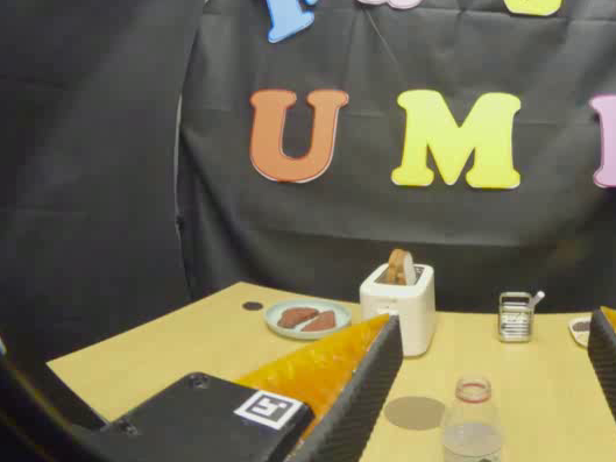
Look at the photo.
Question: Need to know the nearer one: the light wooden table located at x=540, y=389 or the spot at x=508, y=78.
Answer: the light wooden table located at x=540, y=389

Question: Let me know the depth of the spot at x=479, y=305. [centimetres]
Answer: roughly 95.2 centimeters

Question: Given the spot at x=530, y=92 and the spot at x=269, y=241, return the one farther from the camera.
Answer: the spot at x=269, y=241

